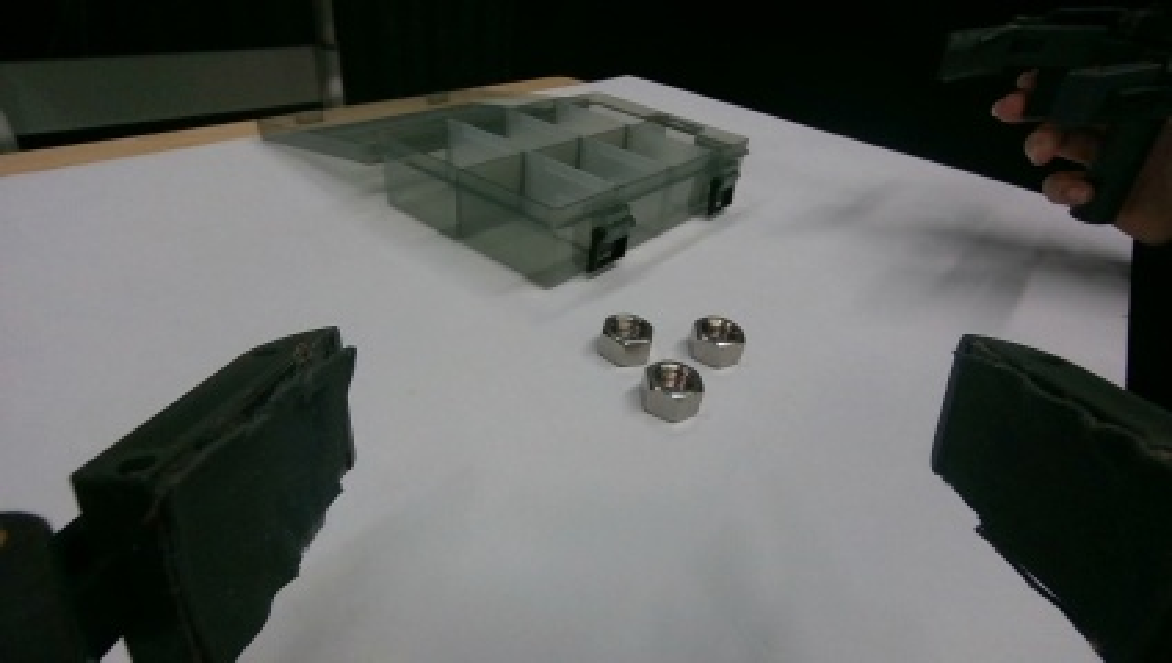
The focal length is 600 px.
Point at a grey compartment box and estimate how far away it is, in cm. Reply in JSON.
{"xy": [551, 178], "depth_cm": 31.8}
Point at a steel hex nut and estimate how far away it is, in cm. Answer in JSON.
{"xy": [717, 335], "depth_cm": 25.9}
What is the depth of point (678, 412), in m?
0.219
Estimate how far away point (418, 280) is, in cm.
28.1
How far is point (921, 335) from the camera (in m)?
0.294
